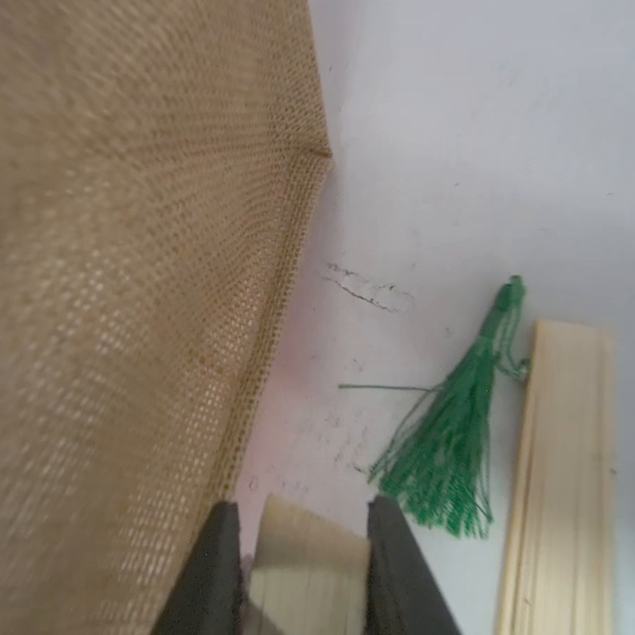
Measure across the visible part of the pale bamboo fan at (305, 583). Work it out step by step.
Real span ≈ 1.7 cm
Edges: (248, 579), (367, 589)
Span in pixels = √((367 - 248)² + (589 - 579)²) = 119 px
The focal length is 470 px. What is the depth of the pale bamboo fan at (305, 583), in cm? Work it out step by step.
Distance from the camera = focal length × real span / span in pixels = 470 × 1.7 / 119 = 6.7 cm
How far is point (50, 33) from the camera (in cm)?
7.1
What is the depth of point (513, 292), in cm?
18.3
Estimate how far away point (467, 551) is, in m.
0.162
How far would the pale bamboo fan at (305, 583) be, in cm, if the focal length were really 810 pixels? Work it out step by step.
Distance from the camera = focal length × real span / span in pixels = 810 × 1.7 / 119 = 11.6 cm
